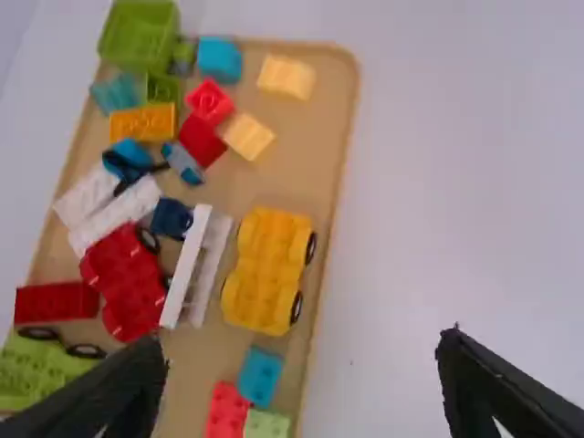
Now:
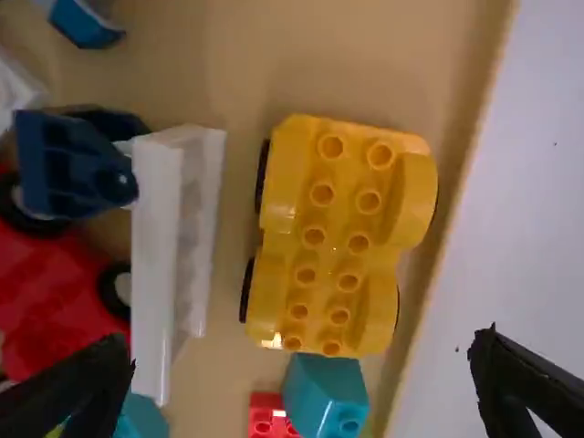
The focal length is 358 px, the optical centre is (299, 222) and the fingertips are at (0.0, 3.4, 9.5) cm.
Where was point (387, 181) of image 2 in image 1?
[290, 233]
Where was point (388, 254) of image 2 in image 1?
[291, 270]
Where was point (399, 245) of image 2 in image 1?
[295, 265]
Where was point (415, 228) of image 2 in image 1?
[298, 254]
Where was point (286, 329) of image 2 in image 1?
[242, 308]
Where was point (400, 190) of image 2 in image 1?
[294, 236]
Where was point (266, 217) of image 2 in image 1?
[239, 245]
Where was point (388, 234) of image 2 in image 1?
[288, 257]
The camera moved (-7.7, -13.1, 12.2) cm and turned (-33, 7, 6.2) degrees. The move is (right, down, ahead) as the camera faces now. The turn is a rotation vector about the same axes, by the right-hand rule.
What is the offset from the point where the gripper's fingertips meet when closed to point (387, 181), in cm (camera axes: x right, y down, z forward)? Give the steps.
In image 1: (290, 233)
Lens distortion: small
With the camera's turn undone = (290, 233) rotated by (33, -7, -6.2) degrees = (228, 8)
Shift in y = 8 − 181 = -173 px
Pixels from centre = 8 − 222 = -214 px
Depth = (focal length × move down − pixels from centre × move ahead) ÷ shift = (358 × (-13.1) − (-214) × 12.2) ÷ (-173) = (-4689.8 − (-2610.8)) ÷ (-173) = -2079 ÷ (-173) = 12.0 cm
Right of the camera = (x − centre x) × depth ÷ focal length = (387 − 299) × 12.0 ÷ 358 = 2.9 cm
Down from the camera = (y − centre y) × depth ÷ focal length = (181 − 222) × 12.0 ÷ 358 = -1.4 cm
Offset = (right, down, depth) − fingertips = (2.9, -1.4, 12.0) − (0.0, 3.4, 9.5) = (2.9, -4.8, 2.5) cm
Would closing now pinch that exact spot? no
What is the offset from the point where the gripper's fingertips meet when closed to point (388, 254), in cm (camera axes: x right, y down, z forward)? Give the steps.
In image 1: (291, 270)
Lens distortion: small
With the camera's turn undone = (291, 270) rotated by (33, -7, -6.2) degrees = (236, 55)
Shift in y = 55 − 254 = -199 px
Pixels from centre = 55 − 222 = -167 px
Depth = (focal length × move down − pixels from centre × move ahead) ÷ shift = (358 × (-13.1) − (-167) × 12.2) ÷ (-199) = (-4689.8 − (-2037.4)) ÷ (-199) = -2652.4 ÷ (-199) = 13.3 cm
Right of the camera = (x − centre x) × depth ÷ focal length = (388 − 299) × 13.3 ÷ 358 = 3.3 cm
Down from the camera = (y − centre y) × depth ÷ focal length = (254 − 222) × 13.3 ÷ 358 = 1.2 cm
Offset = (right, down, depth) − fingertips = (3.3, 1.2, 13.3) − (0.0, 3.4, 9.5) = (3.3, -2.2, 3.8) cm
Would closing now pinch that exact spot? no
